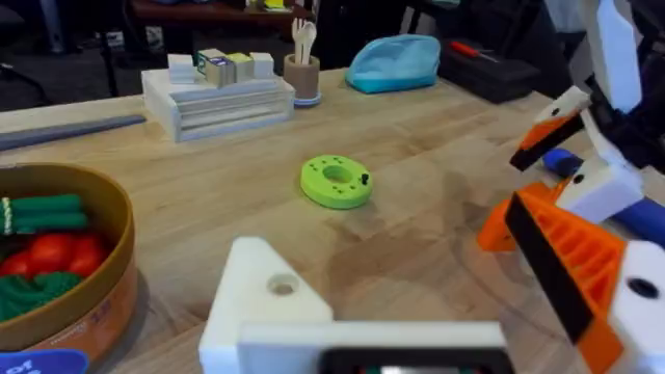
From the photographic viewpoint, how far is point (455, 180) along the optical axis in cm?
53.4

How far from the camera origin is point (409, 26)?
2.46 m

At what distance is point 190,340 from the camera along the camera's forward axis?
28.7 centimetres

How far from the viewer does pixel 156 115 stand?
1.704 ft

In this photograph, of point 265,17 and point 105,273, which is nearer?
point 105,273

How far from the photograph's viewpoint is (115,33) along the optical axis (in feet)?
8.67

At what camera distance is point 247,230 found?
38.9 cm

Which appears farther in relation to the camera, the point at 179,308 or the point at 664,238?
the point at 664,238

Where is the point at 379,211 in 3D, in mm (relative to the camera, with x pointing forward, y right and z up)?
(450, 60, -25)

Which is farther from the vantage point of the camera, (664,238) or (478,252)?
(664,238)

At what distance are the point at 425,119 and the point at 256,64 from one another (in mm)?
314

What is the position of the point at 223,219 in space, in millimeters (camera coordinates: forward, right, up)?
(394, -110, -30)

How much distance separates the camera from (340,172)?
480 mm

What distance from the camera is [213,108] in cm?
51.7

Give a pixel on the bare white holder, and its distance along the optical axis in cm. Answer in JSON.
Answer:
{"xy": [265, 302], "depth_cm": 10.9}

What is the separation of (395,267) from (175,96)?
0.34 m

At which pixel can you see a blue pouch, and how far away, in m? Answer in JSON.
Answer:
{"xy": [394, 62], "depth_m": 0.736}

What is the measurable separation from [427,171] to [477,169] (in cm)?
8.8

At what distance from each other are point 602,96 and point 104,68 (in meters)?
2.94
